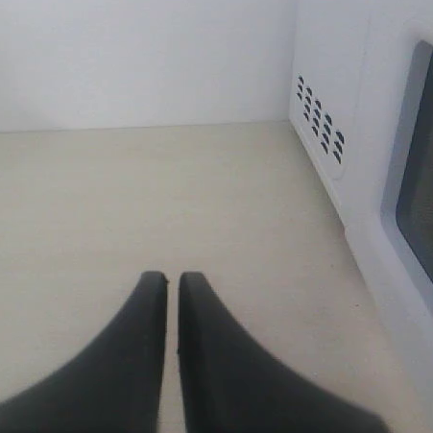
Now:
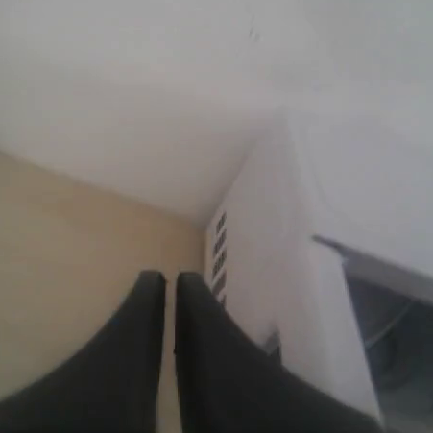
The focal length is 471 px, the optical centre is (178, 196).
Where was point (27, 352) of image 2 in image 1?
[139, 267]
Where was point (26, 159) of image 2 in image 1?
[77, 130]
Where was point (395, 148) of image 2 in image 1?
out of view
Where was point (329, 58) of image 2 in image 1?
out of view
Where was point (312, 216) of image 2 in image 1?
out of view
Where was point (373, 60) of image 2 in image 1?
out of view
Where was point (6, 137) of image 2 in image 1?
[49, 112]
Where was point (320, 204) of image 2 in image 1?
out of view
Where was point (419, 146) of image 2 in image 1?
out of view
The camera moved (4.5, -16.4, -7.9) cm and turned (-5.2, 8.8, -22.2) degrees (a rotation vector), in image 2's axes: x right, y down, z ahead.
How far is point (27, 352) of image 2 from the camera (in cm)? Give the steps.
Same point in image 1: (139, 267)
Lens distortion: small
Corrected for the turn = (139, 267) rotated by (5.2, -8.8, 22.2) degrees = (51, 192)
Shift in y = 192 - 352 = -160 px
Pixels from centre = 192 - 196 = -4 px
Depth = (focal length * move down - pixels from centre * move ahead) / shift = (471 * (-16.4) - (-4) * (-7.9)) / (-160) = (-7724.4 - 31.6) / (-160) = -7756 / (-160) = 48.5 cm
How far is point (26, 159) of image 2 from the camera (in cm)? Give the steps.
Same point in image 1: (77, 130)
Lens distortion: small
Corrected for the turn = (77, 130) rotated by (5.2, -8.8, 22.2) degrees = (41, 33)
Shift in y = 33 - 159 = -126 px
Pixels from centre = 33 - 196 = -163 px
Depth = (focal length * move down - pixels from centre * move ahead) / shift = (471 * (-16.4) - (-163) * (-7.9)) / (-126) = (-7724.4 - 1287.7) / (-126) = -9012.1 / (-126) = 71.5 cm
